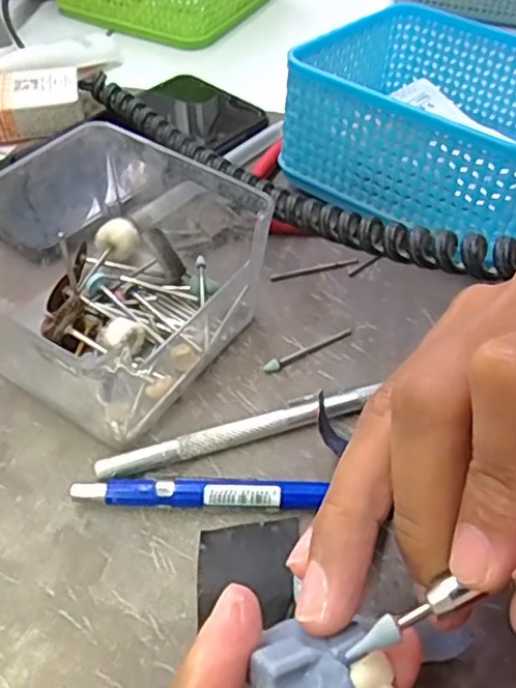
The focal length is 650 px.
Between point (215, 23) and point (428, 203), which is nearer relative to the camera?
point (428, 203)

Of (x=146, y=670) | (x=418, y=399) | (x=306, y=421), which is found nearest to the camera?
(x=418, y=399)

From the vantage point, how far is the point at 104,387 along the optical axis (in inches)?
9.95

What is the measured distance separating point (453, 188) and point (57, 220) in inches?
6.65

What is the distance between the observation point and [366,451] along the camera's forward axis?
154 mm

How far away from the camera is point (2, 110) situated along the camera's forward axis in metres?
0.352

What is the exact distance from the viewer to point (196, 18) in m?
0.425

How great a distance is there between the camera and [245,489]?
0.742 feet

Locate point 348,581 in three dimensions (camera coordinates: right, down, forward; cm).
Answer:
(2.0, 5.0, 14.4)

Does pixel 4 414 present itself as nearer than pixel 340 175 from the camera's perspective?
Yes

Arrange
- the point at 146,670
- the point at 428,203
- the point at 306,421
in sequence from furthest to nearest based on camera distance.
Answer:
the point at 428,203 → the point at 306,421 → the point at 146,670

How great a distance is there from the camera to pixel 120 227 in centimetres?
29.2

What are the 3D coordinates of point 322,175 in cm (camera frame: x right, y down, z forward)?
(3.2, -8.2, 30.9)

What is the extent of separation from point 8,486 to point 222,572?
0.264 feet

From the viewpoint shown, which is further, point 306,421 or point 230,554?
point 306,421

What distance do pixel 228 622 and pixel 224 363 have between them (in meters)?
0.133

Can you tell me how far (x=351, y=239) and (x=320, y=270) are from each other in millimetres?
56

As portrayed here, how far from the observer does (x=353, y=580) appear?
0.144 meters

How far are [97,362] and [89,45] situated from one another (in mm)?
258

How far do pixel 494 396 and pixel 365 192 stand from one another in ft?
0.632

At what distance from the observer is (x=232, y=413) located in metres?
0.255

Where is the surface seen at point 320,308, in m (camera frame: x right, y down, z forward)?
(0.028, -0.016, 0.288)

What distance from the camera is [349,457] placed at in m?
0.156
